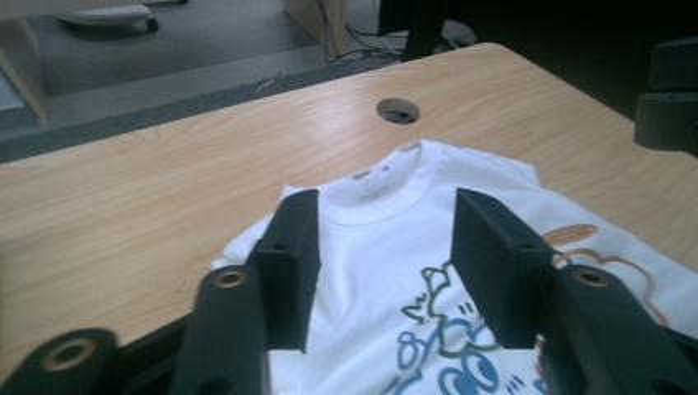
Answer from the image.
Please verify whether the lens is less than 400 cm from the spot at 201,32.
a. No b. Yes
b

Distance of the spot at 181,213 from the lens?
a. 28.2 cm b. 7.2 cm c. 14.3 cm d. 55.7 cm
a

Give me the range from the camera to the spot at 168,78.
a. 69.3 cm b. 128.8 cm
b

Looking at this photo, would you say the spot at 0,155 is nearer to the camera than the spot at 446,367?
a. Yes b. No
b

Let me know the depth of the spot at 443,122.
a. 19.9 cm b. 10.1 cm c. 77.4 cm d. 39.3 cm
d

